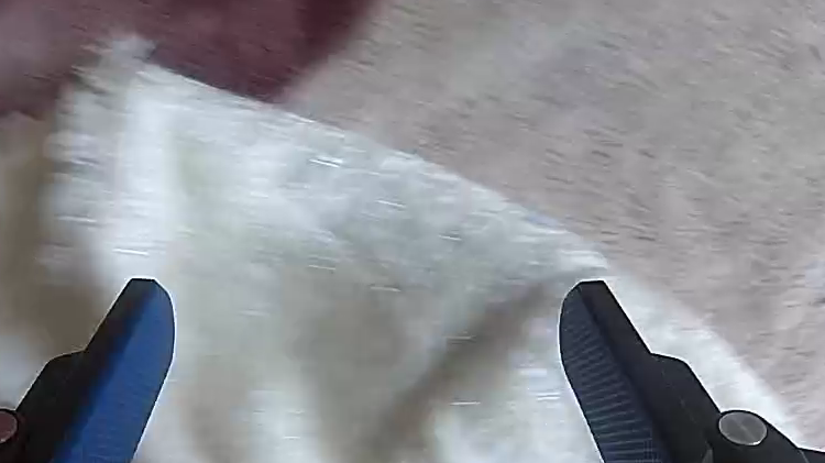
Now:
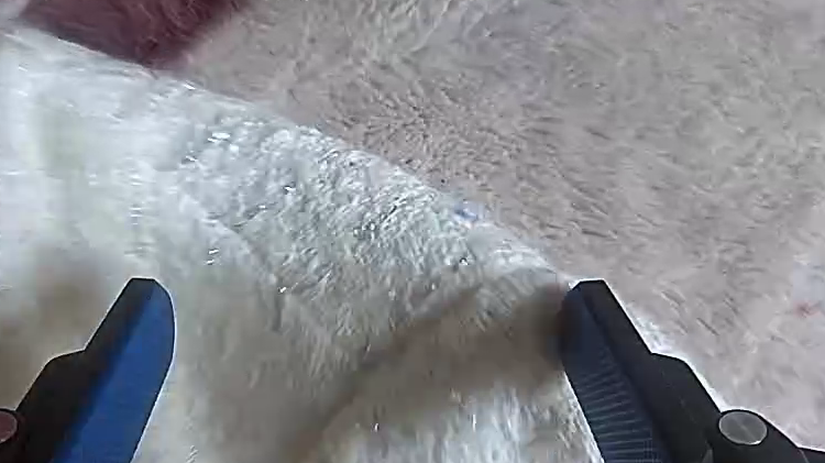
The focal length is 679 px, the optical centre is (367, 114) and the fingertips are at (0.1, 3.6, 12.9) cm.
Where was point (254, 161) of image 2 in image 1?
[357, 181]
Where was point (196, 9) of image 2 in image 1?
[300, 51]
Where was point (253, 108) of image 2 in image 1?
[352, 136]
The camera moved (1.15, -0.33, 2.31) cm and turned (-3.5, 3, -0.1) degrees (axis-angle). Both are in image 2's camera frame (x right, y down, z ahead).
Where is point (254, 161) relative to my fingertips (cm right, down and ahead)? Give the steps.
In image 1: (357, 181)
Lens distortion: small
Corrected for the turn = (357, 181) rotated by (3.5, -3, 0.1) degrees = (321, 139)
Shift in x = 321 - 254 = 67 px
Pixels from centre = 321 - 367 = -46 px
Depth = (focal length · move right - pixels from centre · move ahead) / shift = (679 · 1.15 - (-46) · 2.31) / 67 = (780.85 - (-106.26)) / 67 = 887.11 / 67 = 13.2 cm
Right of the camera = (x - centre x) · depth / focal length = (254 - 367) · 13.2 / 679 = -2.2 cm
Down from the camera = (y - centre y) · depth / focal length = (161 - 114) · 13.2 / 679 = 0.9 cm
From the fingertips = (right, down, depth) - fingertips = (-2.2, 0.9, 13.2) - (0.1, 3.6, 12.9) = (-2.3, -2.7, 0.3) cm
Between the fingers? no
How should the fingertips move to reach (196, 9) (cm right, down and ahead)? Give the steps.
In image 1: (300, 51)
Lens distortion: too large to triangulate
Depth ≈ 14.0 cm
Right of the camera = (x - centre x) · depth / focal length = (196 - 367) · 14.0 / 679 = -3.5 cm
Down from the camera = (y - centre y) · depth / focal length = (9 - 114) · 14.0 / 679 = -2.2 cm
From the fingertips = (right, down, depth) - fingertips = (-3.5, -2.2, 14.0) - (0.1, 3.6, 12.9) = (-3.6, -5.8, 1.1) cm
Between the fingers? no
